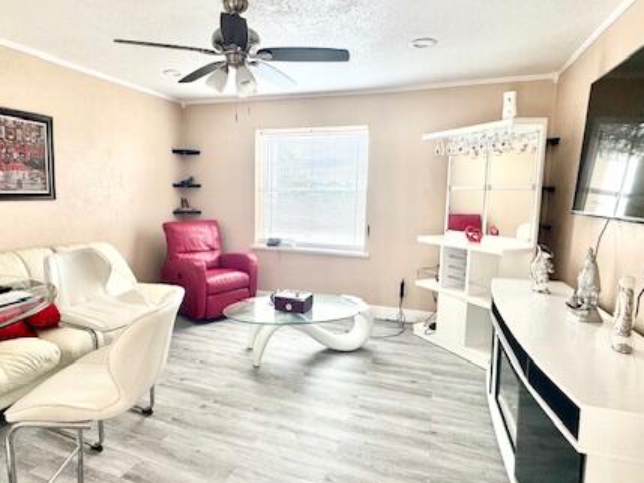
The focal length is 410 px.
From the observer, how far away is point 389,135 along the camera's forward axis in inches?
175

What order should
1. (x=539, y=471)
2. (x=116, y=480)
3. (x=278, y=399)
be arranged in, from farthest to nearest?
(x=278, y=399), (x=116, y=480), (x=539, y=471)

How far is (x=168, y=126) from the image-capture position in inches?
190

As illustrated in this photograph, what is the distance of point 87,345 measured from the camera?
2.61 m

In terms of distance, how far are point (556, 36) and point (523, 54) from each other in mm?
374

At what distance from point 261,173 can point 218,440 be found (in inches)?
132

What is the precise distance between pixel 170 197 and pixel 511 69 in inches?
153

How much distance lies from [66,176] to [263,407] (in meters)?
2.75

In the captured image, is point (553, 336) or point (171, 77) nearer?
point (553, 336)

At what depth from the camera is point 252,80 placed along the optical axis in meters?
2.47

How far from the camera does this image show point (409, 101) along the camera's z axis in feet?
14.3

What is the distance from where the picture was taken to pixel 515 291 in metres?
2.66

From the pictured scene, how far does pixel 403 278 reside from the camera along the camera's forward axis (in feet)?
14.9

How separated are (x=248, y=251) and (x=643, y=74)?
4.00 metres

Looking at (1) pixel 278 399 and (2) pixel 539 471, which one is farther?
(1) pixel 278 399

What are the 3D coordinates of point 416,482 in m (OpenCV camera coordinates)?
(0.44, 1.15, 1.99)

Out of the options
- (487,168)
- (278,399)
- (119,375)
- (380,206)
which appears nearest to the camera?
(119,375)

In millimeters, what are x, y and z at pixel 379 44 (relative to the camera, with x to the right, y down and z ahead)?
(406, -1467, 3052)

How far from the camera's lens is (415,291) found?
4521 millimetres

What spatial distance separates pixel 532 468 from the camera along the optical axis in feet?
5.46

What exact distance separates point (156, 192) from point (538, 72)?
13.6 ft

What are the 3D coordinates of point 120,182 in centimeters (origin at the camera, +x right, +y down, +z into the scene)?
(-216, -63, 415)
